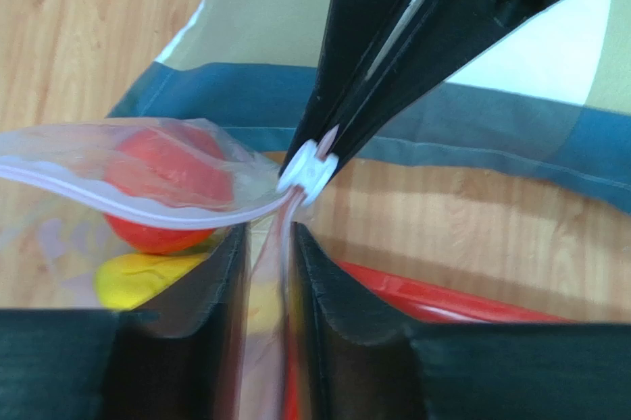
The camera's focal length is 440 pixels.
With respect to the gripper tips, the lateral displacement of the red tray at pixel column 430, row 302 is 10.6 cm to the right.
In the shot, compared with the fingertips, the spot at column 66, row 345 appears lower.
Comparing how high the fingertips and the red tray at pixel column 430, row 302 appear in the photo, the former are higher.
